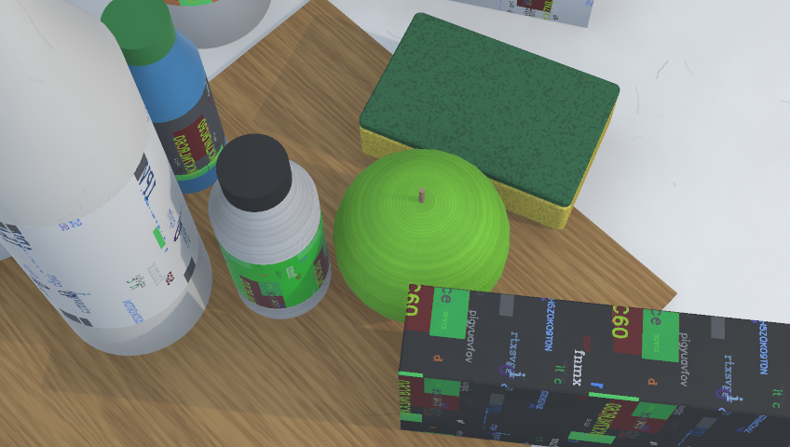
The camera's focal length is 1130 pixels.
Query: What's the spatial distance between the bottle at x=170, y=88 and the point at x=523, y=339?
Result: From the bottle at x=170, y=88 to the point at x=523, y=339 it is 192 mm.
Query: Identify whichever of the point at x=327, y=184 and the point at x=431, y=369 lies farther from the camera.
Result: Comparing the point at x=431, y=369 and the point at x=327, y=184, the more distant object is the point at x=327, y=184.
Query: What distance is the bottle at x=170, y=88 from the camera at?
Result: Looking through the camera, the bottle at x=170, y=88 is about 503 mm away.
Query: What distance separates the sponge at x=492, y=115 from the point at x=408, y=219?
Result: The estimated distance from the point at x=408, y=219 to the sponge at x=492, y=115 is 98 mm.
Query: the sponge at x=492, y=115 further from lens than the point at x=270, y=141
Result: yep
Query: How far is the point at x=408, y=219 from where the picture was taken?
Result: The scene depth at the point at x=408, y=219 is 494 mm.
Query: Find the distance between the point at x=724, y=249 and the camera.
Result: In this image, the depth of the point at x=724, y=249 is roughly 570 mm.
